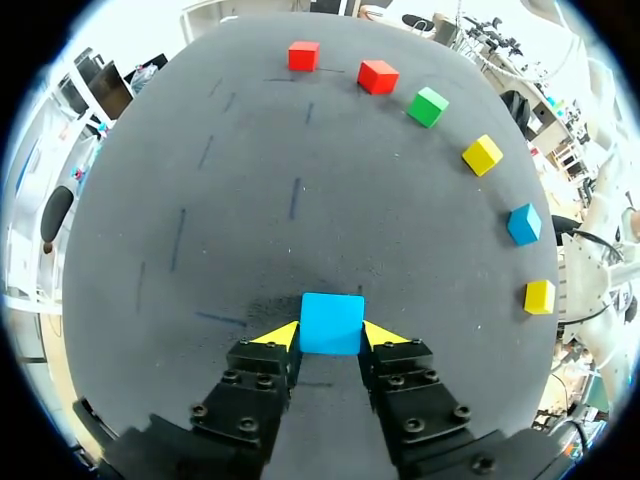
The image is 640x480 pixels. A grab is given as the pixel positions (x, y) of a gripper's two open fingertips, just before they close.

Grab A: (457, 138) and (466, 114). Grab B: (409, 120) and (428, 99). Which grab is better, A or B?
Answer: B

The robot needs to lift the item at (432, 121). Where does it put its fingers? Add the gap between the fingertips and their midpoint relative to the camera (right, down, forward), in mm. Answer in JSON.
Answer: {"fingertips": [[405, 98], [444, 127]], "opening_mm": 53, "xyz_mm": [103, -142, 176]}

